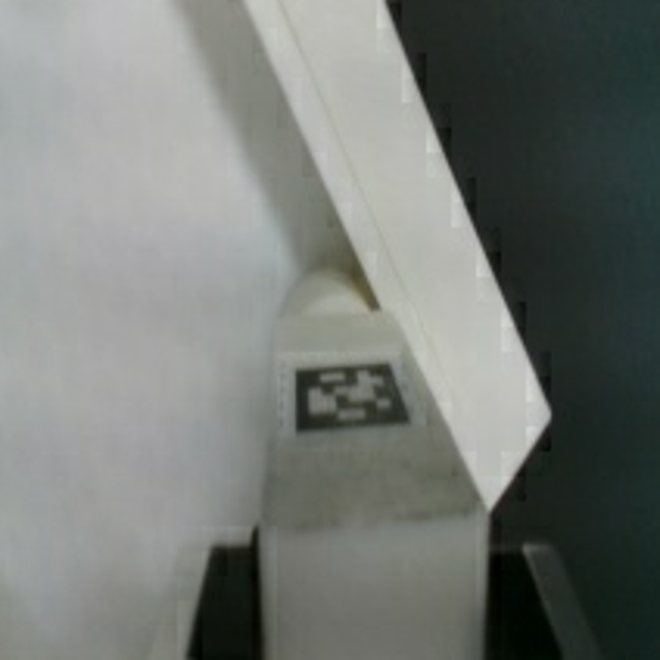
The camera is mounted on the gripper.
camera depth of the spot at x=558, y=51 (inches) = 6.2
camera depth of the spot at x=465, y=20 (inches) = 6.0
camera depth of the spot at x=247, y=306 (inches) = 6.1
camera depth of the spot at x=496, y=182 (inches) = 6.3
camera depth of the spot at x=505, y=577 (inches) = 3.1
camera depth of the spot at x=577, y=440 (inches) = 6.9
